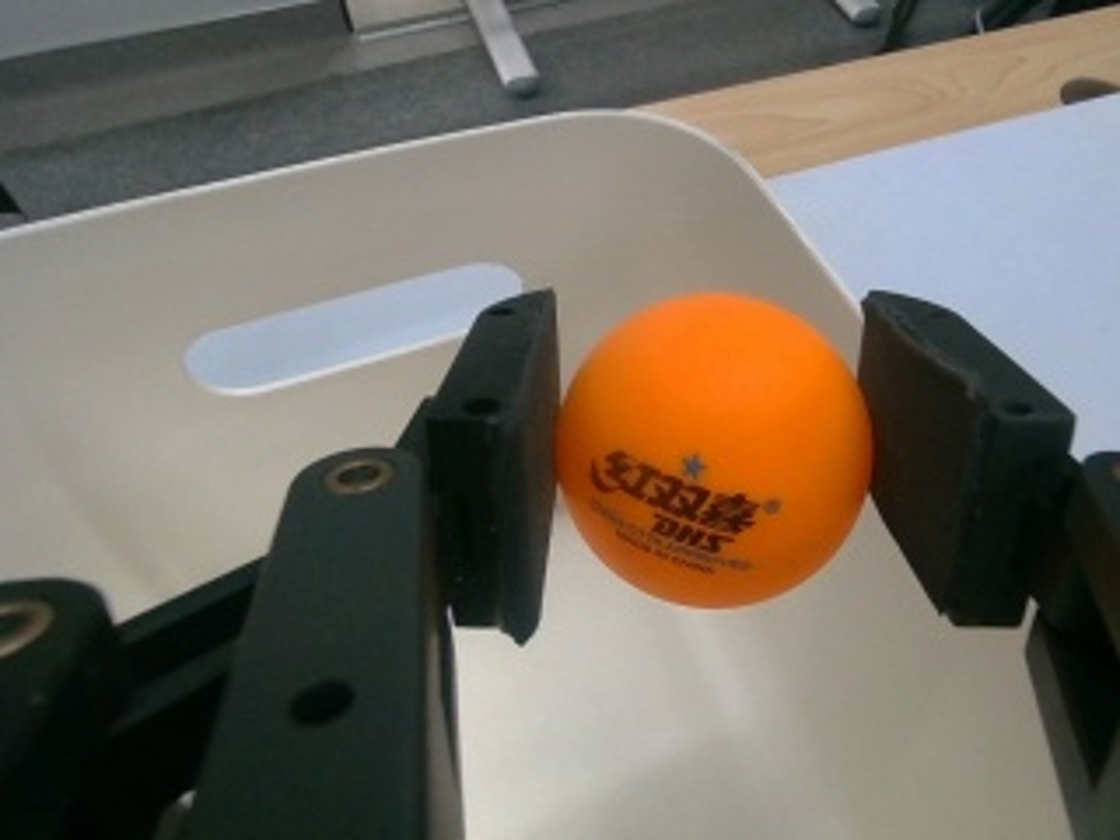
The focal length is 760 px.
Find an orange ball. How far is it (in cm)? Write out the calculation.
Location: (715, 453)
Edge pixels: (714, 295), (714, 607)
Size in pixels = 607 - 295 = 312 px
Physical size: about 4.4 cm
Distance from the camera = focal length * physical size / size in pixels = 760 * 4.4 / 312 = 10.7 cm
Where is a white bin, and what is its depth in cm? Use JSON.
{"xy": [131, 264], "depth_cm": 15.6}
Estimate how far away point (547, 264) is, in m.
0.195
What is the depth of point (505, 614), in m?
0.089
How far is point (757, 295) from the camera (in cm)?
16.6
